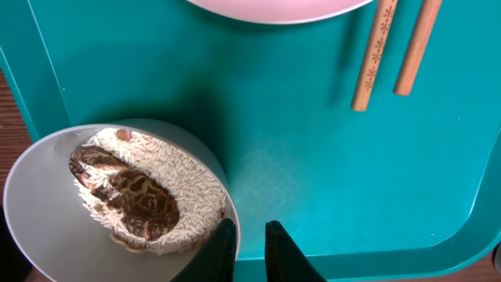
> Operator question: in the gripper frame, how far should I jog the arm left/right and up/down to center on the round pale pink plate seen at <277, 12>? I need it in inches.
Right by 0.5 inches / up by 2.9 inches
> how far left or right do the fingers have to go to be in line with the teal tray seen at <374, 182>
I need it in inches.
Right by 3.4 inches
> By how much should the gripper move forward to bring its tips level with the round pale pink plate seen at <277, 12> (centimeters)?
~6.3 centimeters
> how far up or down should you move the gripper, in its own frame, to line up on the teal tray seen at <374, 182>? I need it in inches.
Down by 1.2 inches
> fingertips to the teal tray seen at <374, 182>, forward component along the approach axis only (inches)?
~3.0 inches
